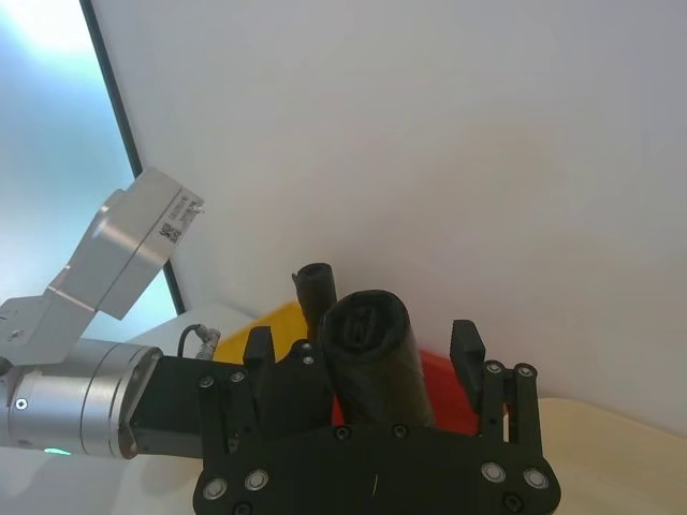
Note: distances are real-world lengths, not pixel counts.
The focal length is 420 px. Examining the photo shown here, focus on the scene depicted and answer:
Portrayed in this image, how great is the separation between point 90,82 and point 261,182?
1.587ft

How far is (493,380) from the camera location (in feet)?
0.470

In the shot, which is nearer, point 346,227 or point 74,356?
point 74,356

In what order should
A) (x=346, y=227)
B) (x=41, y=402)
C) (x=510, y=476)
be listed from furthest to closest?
(x=346, y=227) > (x=41, y=402) > (x=510, y=476)

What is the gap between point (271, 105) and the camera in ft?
1.740

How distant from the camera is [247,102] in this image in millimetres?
560

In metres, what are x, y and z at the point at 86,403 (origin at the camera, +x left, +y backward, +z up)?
(0.123, -0.199, -0.070)

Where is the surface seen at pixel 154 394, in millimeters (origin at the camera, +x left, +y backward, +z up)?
(98, -214, -70)

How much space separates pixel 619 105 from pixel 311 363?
0.268m

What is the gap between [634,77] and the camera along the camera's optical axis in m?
0.274

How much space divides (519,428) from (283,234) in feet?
1.699

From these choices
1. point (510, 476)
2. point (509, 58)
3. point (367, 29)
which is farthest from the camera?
point (367, 29)

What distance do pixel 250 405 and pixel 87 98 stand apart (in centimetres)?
90.2

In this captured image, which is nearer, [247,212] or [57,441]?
[57,441]

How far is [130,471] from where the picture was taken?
1.545 feet

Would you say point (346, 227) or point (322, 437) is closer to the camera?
point (322, 437)

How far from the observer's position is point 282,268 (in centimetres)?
65.4

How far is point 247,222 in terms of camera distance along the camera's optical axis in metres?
0.673

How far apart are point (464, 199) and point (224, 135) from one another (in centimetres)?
39.0

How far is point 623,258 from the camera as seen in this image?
319 mm

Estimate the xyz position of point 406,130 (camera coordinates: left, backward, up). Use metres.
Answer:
(-0.059, -0.410, 0.124)

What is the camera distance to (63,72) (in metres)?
0.783

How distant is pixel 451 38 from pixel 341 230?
25.1 cm
